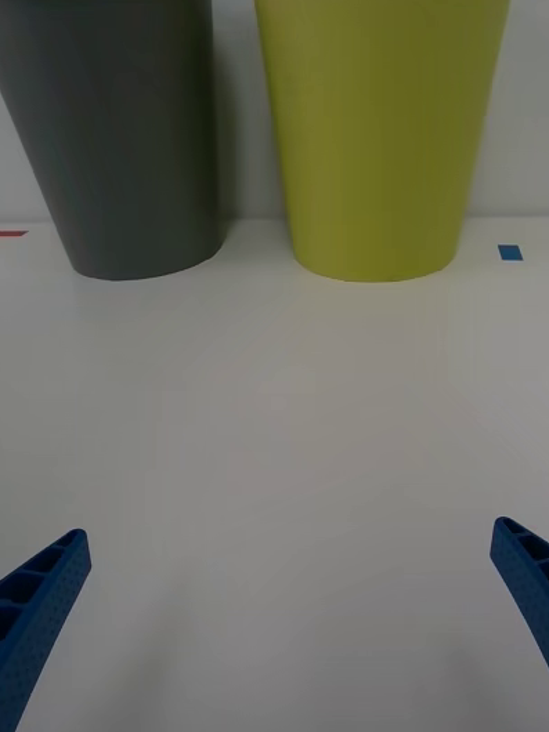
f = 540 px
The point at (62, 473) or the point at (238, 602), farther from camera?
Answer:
the point at (62, 473)
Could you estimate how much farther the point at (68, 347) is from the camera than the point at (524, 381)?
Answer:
8.3 centimetres
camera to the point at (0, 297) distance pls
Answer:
50.6 centimetres
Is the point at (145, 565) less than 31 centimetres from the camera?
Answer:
yes
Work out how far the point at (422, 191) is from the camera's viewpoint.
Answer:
42.8 centimetres
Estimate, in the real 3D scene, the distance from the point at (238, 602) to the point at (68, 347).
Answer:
26.6 centimetres
